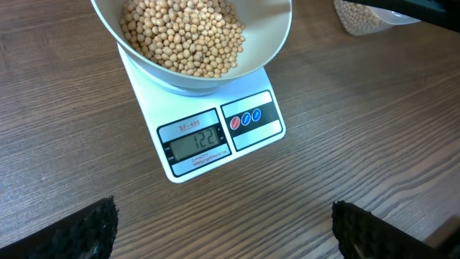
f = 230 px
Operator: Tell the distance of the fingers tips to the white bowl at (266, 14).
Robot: 21.3 centimeters
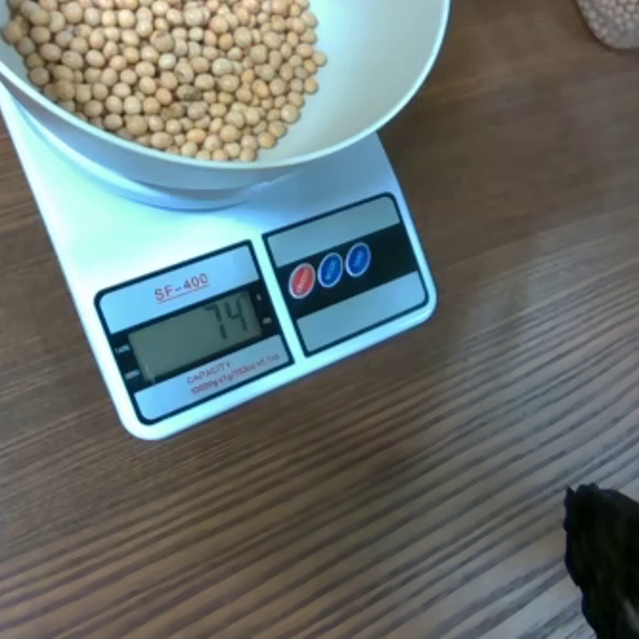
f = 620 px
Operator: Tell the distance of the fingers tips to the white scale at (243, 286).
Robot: 16.8 centimeters
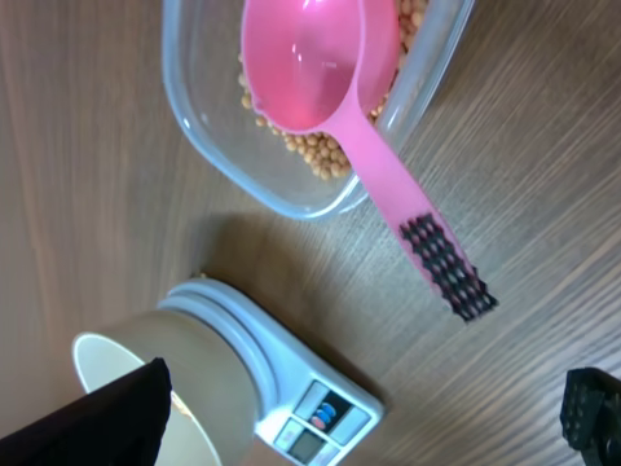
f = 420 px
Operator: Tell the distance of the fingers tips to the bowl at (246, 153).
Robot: 15.0 centimeters
